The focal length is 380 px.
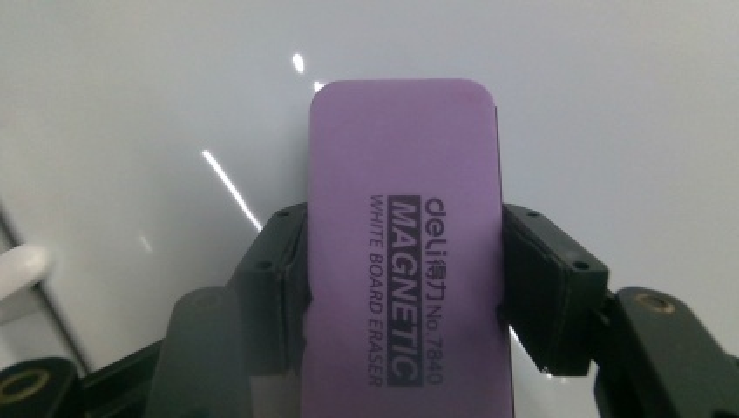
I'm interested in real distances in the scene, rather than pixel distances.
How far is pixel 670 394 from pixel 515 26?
130 millimetres

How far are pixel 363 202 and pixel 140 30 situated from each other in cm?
10.9

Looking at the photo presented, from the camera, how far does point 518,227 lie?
0.084m

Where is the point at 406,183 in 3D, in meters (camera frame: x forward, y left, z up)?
(0.088, -0.009, 0.006)

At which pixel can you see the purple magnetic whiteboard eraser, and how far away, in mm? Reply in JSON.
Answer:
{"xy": [405, 253], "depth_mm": 86}

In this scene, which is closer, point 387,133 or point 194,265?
point 387,133

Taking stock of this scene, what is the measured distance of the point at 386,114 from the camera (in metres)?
0.091

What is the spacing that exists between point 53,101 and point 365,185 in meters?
0.116

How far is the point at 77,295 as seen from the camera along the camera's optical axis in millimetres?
115

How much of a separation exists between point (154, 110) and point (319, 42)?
0.061 meters

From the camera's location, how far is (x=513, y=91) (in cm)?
13.7

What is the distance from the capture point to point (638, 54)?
14.2 cm

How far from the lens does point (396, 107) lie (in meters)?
0.091

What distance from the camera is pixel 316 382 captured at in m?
0.084

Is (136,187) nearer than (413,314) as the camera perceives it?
No

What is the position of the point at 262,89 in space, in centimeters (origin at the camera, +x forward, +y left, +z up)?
(12.9, 3.6, 4.1)

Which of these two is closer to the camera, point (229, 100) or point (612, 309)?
point (612, 309)

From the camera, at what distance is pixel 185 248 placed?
0.118 meters
